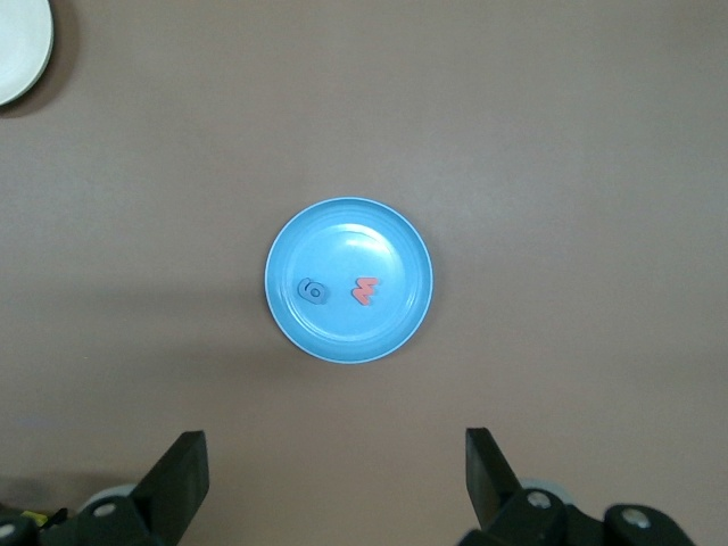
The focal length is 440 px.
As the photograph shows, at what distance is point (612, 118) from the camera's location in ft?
1.740

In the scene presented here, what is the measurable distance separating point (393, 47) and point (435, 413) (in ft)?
1.481

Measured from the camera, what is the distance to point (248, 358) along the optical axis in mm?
548

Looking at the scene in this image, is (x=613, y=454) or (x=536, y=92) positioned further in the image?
(x=613, y=454)

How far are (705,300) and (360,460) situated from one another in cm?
48.2

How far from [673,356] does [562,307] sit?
16.0 centimetres

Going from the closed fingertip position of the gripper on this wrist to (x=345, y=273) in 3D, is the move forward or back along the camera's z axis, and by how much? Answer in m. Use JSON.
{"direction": "forward", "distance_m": 0.370}

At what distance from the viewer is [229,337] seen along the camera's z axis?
1.789 feet

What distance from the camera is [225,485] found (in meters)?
0.562

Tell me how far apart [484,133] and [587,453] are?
429mm

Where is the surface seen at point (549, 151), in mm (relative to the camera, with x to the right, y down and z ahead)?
(223, -150, 533)

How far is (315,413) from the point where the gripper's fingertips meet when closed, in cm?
41.2

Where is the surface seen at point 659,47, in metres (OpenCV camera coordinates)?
(0.352, -0.274, 0.524)

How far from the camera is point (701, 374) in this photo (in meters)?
0.559

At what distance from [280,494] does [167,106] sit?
1.647 feet

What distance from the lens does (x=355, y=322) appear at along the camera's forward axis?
0.537m

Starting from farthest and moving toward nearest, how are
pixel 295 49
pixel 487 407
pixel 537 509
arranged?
pixel 487 407
pixel 295 49
pixel 537 509

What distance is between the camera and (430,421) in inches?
21.99

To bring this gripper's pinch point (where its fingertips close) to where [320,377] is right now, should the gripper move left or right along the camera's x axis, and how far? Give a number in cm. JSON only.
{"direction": "left", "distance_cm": 4.7}

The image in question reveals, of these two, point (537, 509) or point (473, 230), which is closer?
point (537, 509)

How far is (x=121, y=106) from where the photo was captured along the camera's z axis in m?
0.520

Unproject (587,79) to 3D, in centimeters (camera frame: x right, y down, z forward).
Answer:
(26.7, -23.6, 52.6)

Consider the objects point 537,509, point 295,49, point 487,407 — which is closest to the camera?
point 537,509

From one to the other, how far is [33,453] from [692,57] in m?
0.950

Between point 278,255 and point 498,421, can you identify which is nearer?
point 278,255

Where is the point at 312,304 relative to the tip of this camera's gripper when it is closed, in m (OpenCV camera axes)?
(-0.055, -0.024, 0.371)

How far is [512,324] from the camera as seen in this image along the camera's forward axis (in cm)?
55.0
